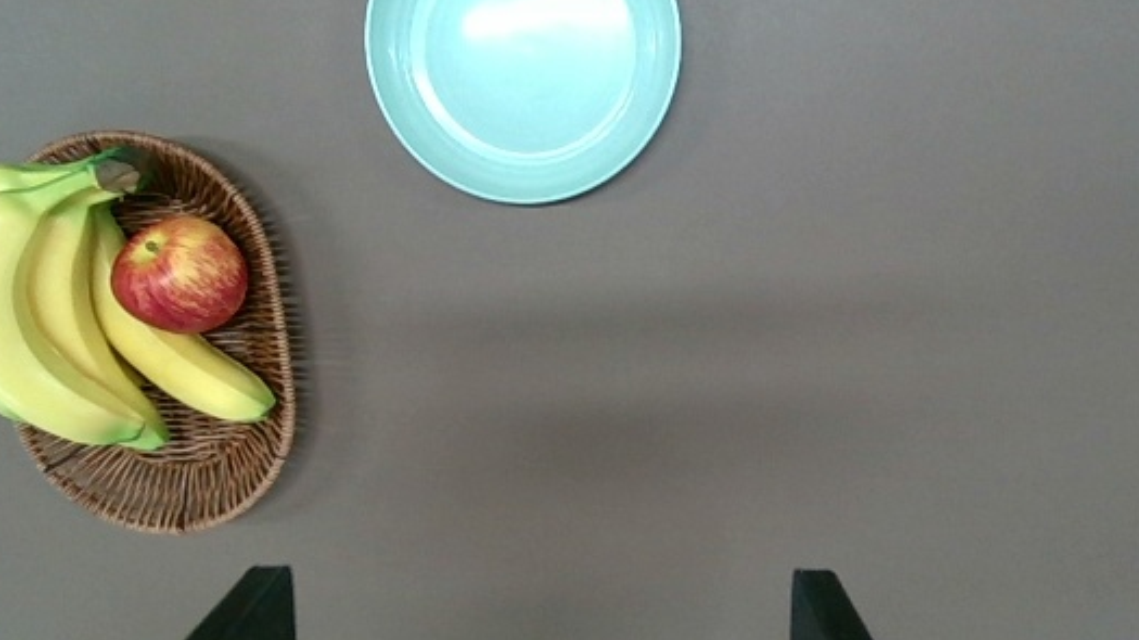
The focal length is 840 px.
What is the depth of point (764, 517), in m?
0.591
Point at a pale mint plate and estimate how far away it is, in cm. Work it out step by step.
Position in the image: (523, 37)
Endpoints: (365, 41), (680, 41)
Size in pixels = 680 - 365 = 315 px
Physical size: about 19.8 cm
Distance = focal length * physical size / size in pixels = 840 * 19.8 / 315 = 52.8 cm
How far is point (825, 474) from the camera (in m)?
0.583
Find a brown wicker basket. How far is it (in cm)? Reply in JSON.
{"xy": [187, 480], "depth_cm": 60.2}
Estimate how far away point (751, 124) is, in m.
0.545
